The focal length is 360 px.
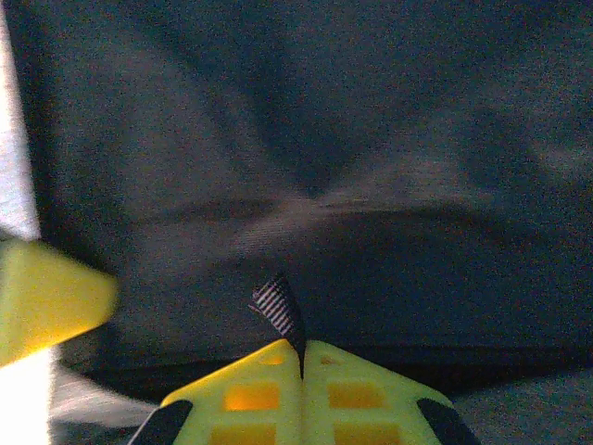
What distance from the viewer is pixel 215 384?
0.227 ft

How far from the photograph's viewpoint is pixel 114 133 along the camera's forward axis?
0.438 ft

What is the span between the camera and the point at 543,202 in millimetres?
124

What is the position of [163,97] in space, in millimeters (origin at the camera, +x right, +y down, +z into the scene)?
(-49, -47, 131)

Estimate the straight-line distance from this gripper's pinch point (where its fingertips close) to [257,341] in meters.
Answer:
0.042

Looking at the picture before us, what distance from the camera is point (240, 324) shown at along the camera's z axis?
132mm

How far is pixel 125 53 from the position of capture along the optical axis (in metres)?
0.133

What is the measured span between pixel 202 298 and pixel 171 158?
0.052m

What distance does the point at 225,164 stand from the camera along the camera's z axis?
128mm

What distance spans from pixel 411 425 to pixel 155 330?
0.343 ft

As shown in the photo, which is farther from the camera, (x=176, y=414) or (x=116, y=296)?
(x=116, y=296)

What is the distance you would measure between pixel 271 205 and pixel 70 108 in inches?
3.34

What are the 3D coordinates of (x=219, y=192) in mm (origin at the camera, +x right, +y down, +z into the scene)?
(-28, -12, 129)

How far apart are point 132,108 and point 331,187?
3.10 inches

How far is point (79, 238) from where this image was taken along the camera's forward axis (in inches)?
5.41

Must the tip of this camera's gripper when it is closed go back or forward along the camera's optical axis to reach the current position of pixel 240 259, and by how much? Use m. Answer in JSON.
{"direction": "forward", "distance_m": 0.041}

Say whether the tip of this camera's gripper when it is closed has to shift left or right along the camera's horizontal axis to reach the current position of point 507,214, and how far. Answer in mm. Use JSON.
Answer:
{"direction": "right", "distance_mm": 70}

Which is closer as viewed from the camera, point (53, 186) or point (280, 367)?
point (280, 367)

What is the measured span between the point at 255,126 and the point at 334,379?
89mm

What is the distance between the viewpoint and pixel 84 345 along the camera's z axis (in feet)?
0.435

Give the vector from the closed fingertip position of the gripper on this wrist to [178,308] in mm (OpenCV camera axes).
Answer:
(-46, -4, 41)

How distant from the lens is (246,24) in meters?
0.131

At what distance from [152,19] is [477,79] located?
0.395ft

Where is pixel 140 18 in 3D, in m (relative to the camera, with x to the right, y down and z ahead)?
(-0.058, -0.077, 0.132)

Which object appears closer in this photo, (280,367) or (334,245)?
(280,367)
